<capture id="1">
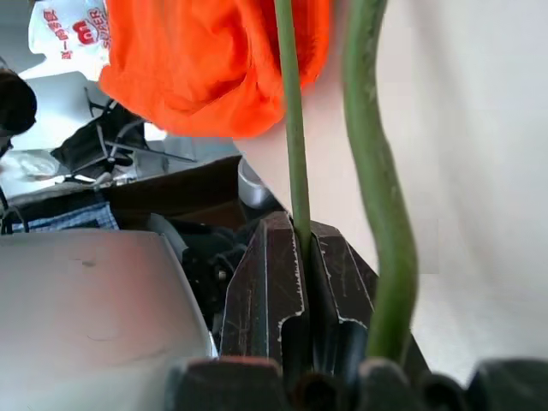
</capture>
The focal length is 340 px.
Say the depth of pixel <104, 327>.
The camera sees pixel <104, 327> at a depth of 8.3 in.
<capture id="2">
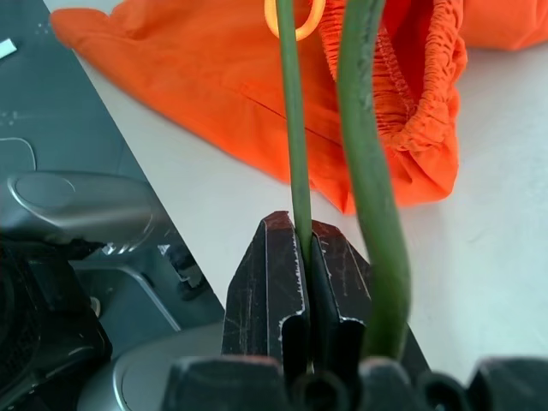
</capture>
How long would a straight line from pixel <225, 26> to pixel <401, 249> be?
The estimated distance from pixel <401, 249> to pixel <225, 26> is 9.4 in.
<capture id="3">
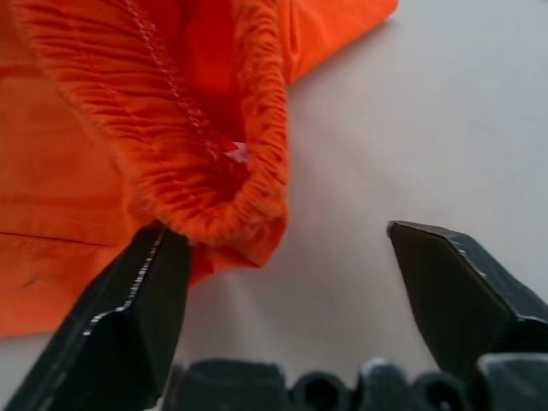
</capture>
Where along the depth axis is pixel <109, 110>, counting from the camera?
Pixel <109, 110> is at a depth of 3.1 in.
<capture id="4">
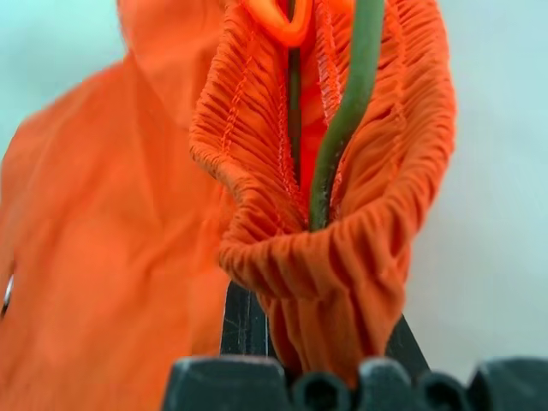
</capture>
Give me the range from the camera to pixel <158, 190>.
The distance between the lens and pixel <158, 190> is 7.5 in.
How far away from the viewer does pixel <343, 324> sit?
The z-distance from the camera to pixel <343, 324> is 2.5 in.
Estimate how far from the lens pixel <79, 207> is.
In camera coordinates, pixel <79, 207> has a depth of 8.0 in.
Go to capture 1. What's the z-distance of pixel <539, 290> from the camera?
The image puts pixel <539, 290> at a depth of 3.9 in.
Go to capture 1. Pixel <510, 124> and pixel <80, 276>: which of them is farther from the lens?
Of pixel <510, 124> and pixel <80, 276>, the camera is farther from pixel <80, 276>.
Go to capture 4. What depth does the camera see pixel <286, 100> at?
The distance between the camera and pixel <286, 100> comes out to 4.2 in.
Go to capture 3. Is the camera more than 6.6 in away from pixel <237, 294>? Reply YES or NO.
NO.
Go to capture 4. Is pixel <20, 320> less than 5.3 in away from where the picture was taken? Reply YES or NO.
NO.
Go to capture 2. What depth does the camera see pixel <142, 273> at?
Pixel <142, 273> lies at roughly 38.3 in from the camera.
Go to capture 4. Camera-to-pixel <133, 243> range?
The camera depth at pixel <133, 243> is 7.3 in.
